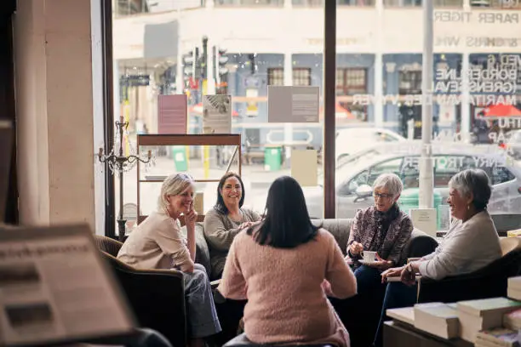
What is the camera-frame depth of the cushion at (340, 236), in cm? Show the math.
Edges: (311, 220), (353, 220)
True size across the line of sight: about 32.1 cm
Apparent size = 353 - 311 = 42 px
Focal length: about 690 px
Depth = focal length * true size / apparent size = 690 * 32.1 / 42 = 527.4 cm
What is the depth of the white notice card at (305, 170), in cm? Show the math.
Edges: (304, 149), (304, 186)
True size across the line of sight: about 30.9 cm
Apparent size = 186 - 149 = 37 px
Depth = focal length * true size / apparent size = 690 * 30.9 / 37 = 576.2 cm
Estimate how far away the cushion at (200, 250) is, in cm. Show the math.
Edges: (197, 222), (210, 279)
True size across the line of sight: about 41.4 cm
Apparent size = sqrt((210 - 197)^2 + (279 - 222)^2) = 58 px
Depth = focal length * true size / apparent size = 690 * 41.4 / 58 = 492.5 cm
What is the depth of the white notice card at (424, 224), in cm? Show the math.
Edges: (432, 207), (432, 237)
True size across the line of sight: about 23.6 cm
Apparent size = 237 - 207 = 30 px
Depth = focal length * true size / apparent size = 690 * 23.6 / 30 = 542.8 cm
